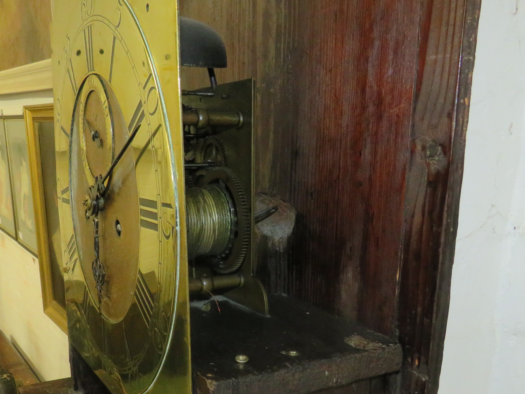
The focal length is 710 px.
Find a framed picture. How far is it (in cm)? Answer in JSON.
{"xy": [47, 209], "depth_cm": 118.1}
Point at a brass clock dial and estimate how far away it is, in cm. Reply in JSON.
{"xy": [121, 193], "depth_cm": 55.2}
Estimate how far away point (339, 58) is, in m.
0.560
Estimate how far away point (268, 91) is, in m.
0.636
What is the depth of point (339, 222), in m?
0.580
